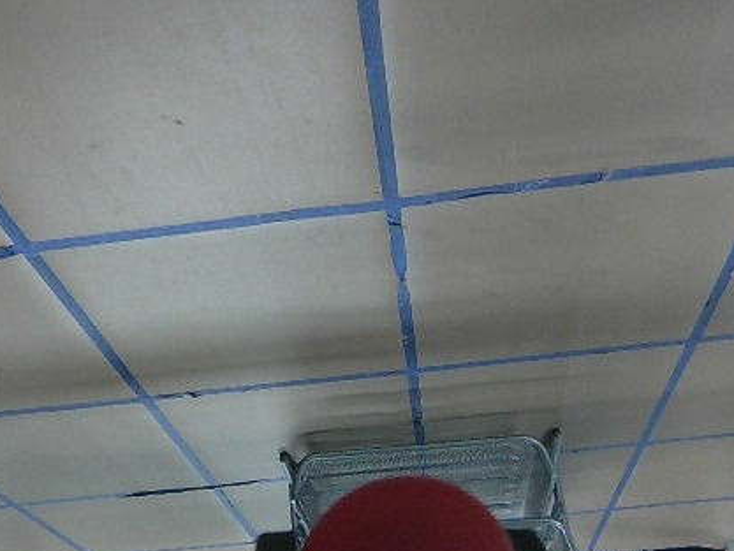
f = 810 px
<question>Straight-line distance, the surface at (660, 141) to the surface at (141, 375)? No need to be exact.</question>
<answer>45 centimeters</answer>
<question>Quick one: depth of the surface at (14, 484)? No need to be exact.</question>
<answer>89 centimeters</answer>
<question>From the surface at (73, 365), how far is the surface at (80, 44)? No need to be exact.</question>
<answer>35 centimeters</answer>
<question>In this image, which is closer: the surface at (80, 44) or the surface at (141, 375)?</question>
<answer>the surface at (80, 44)</answer>
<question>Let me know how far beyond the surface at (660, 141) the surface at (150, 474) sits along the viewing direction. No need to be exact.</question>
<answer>40 centimeters</answer>
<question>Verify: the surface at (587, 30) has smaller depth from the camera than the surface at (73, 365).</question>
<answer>yes</answer>
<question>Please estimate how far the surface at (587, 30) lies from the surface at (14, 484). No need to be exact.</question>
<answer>78 centimeters</answer>
